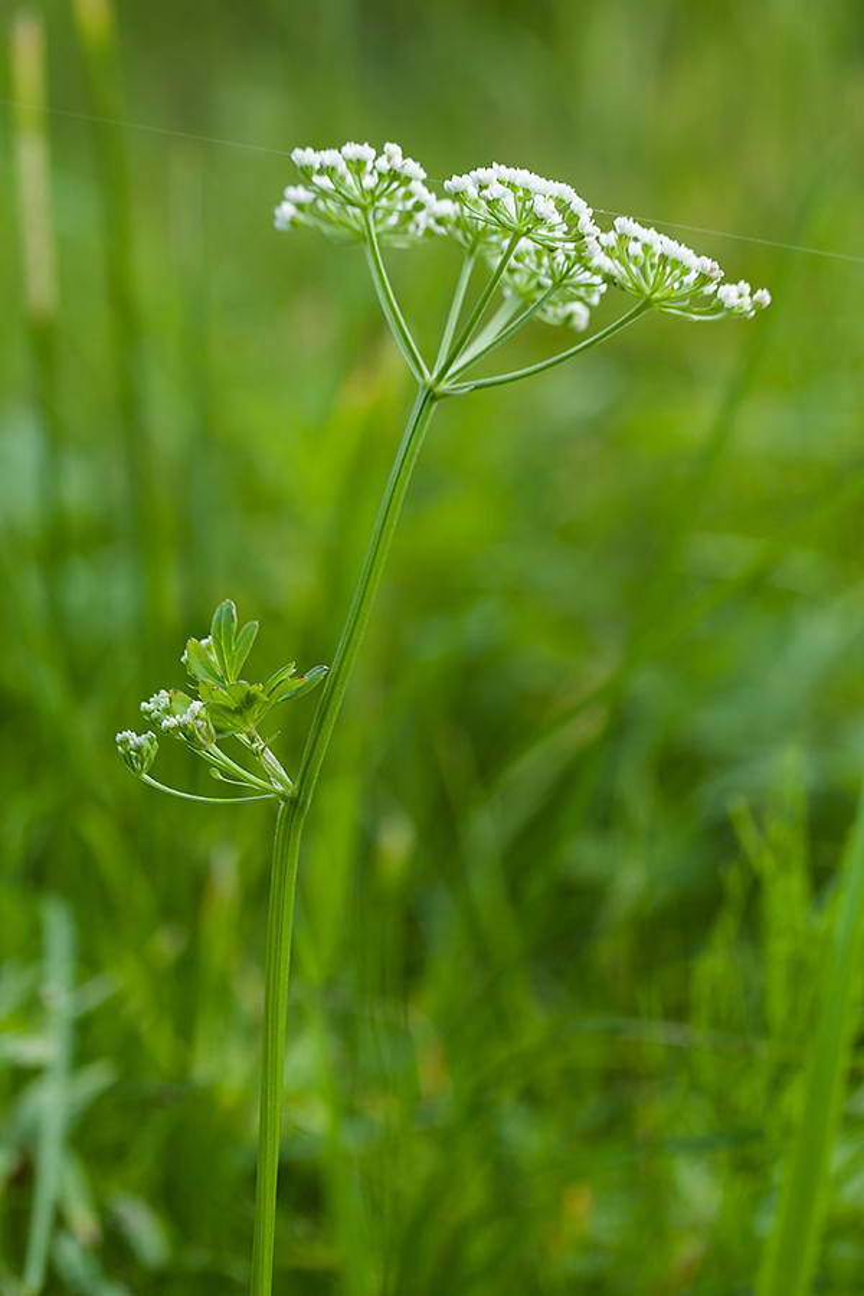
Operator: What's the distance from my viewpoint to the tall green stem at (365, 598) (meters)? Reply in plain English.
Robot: About 0.206 m.
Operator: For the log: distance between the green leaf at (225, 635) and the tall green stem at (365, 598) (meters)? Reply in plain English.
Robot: Just about 0.022 m.
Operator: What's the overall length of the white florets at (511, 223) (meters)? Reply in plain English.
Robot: Around 0.059 m, longest side.
